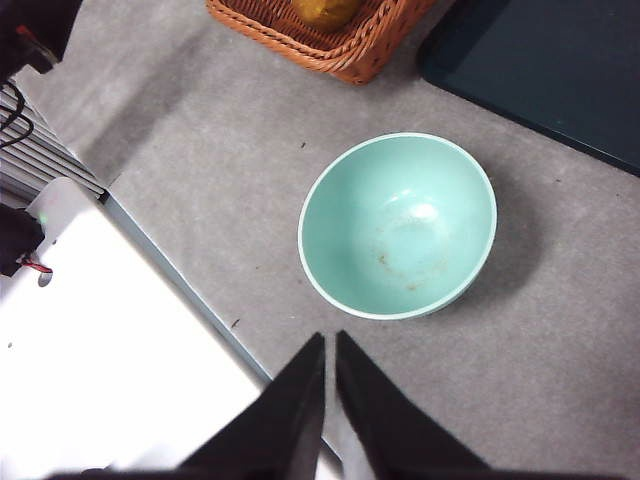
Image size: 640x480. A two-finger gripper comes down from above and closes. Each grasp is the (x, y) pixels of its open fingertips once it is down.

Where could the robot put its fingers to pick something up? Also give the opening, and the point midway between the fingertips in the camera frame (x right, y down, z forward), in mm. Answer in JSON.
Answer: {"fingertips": [[349, 340], [368, 265]], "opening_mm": 50, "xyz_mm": [20, 41, 290]}

